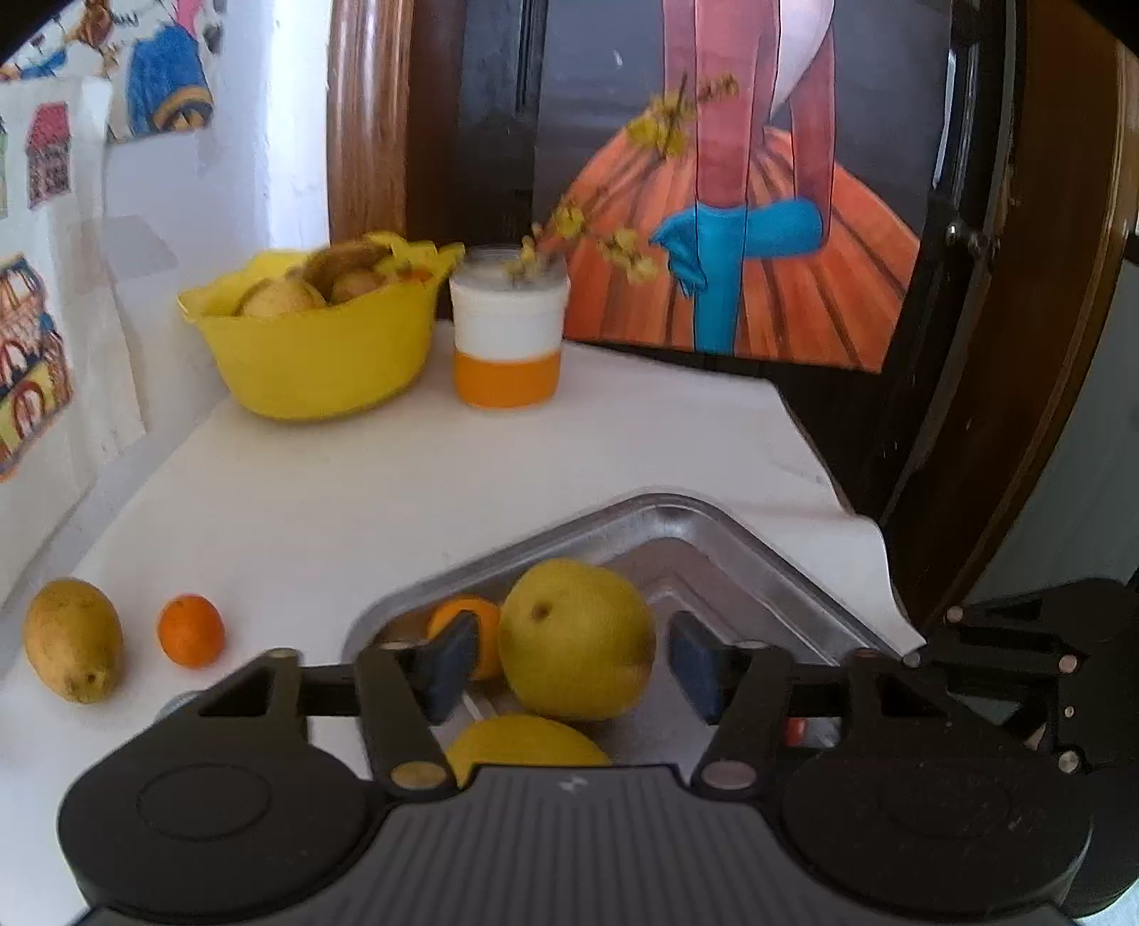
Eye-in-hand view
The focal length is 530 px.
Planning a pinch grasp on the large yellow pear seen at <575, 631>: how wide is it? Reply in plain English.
It measures about 4.4 centimetres.
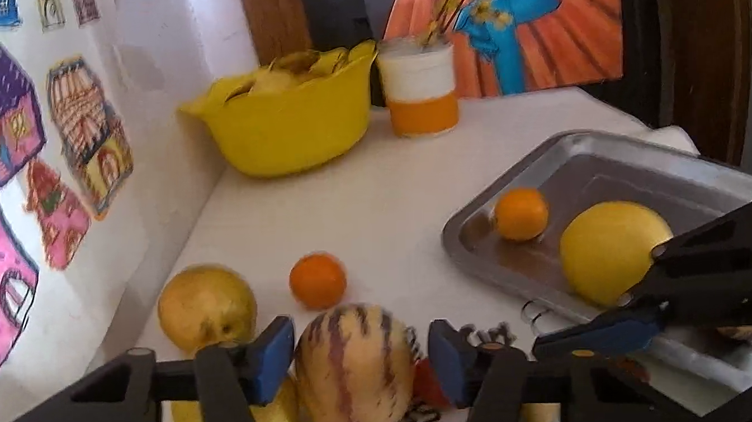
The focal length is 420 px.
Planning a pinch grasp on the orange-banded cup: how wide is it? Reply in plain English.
It measures about 7.6 centimetres.
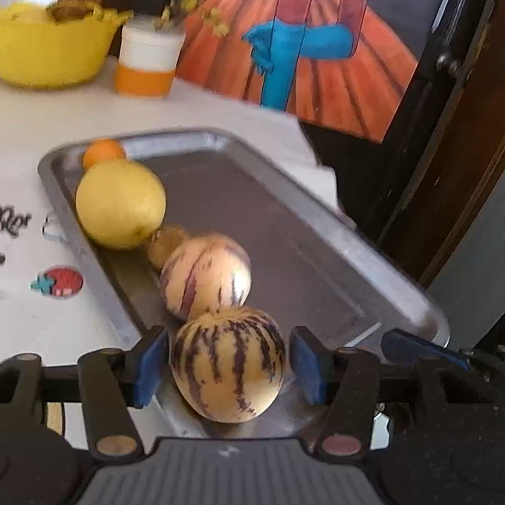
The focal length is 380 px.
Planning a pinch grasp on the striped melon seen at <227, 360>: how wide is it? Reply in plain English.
It measures about 4.5 centimetres.
